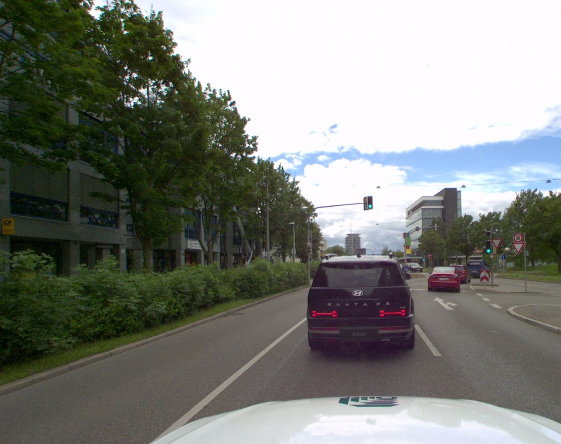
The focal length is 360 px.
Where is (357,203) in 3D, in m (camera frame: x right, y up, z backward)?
(5.93, 1.38, -26.41)

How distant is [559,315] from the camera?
804cm

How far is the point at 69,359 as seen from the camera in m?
6.86

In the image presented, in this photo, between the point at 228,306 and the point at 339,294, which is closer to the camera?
the point at 339,294

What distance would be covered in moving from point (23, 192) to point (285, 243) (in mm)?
33551

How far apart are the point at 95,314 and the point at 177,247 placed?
24730mm

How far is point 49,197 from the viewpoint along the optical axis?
68.9 feet

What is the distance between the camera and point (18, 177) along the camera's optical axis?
64.4 ft

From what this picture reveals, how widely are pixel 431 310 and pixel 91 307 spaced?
8.84 meters

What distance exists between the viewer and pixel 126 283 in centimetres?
937

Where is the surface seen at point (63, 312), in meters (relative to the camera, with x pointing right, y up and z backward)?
(-3.89, -1.72, -7.68)

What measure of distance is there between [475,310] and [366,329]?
7.02 meters

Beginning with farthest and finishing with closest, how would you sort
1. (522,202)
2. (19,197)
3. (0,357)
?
(522,202)
(19,197)
(0,357)

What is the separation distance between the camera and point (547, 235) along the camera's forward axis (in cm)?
3472

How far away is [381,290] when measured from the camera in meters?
5.24

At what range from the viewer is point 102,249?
30.0m

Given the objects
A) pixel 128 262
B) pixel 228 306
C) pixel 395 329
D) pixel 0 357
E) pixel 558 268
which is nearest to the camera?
pixel 395 329

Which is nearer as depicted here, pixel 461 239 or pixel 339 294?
pixel 339 294

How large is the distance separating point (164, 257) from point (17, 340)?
29363mm

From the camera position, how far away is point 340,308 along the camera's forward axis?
530 centimetres

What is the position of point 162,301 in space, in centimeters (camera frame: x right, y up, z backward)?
(-298, -213, -1033)

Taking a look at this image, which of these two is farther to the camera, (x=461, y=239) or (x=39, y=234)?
(x=461, y=239)

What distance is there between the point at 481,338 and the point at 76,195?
72.0 feet
